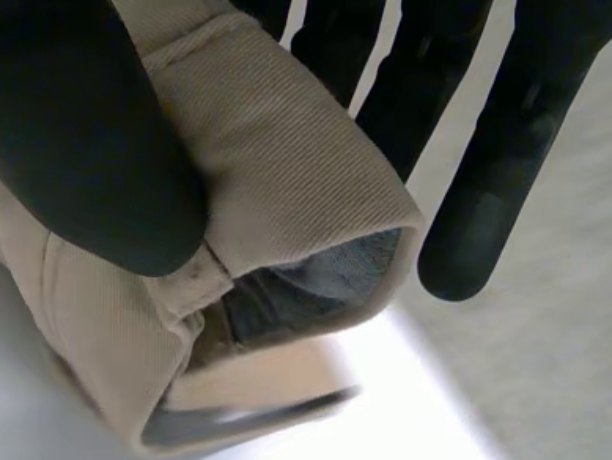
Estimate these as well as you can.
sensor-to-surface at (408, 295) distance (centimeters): 63.7
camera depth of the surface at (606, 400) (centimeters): 55.0
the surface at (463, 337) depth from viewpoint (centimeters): 60.9
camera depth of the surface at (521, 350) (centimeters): 58.4
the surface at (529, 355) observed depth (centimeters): 58.1
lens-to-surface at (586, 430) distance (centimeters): 55.5
